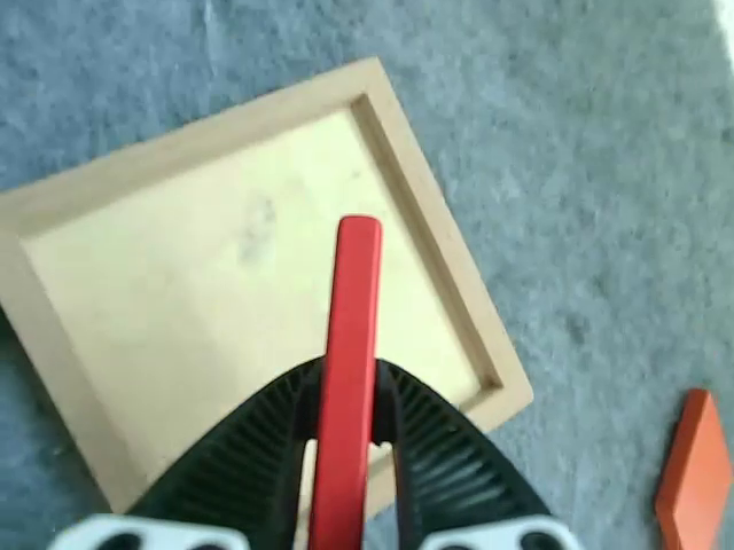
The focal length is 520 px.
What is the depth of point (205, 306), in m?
0.146
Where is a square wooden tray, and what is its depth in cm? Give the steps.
Position in the image: (166, 264)
Edge pixels: (46, 386), (458, 232)
Span in the image = sqrt((458 - 46)**2 + (386 - 232)**2) = 440 px
Actual span ~ 12.2 cm
Depth = focal length * actual span / span in the image = 520 * 12.2 / 440 = 14.4 cm
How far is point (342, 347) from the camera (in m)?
0.100
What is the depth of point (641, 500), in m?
0.196
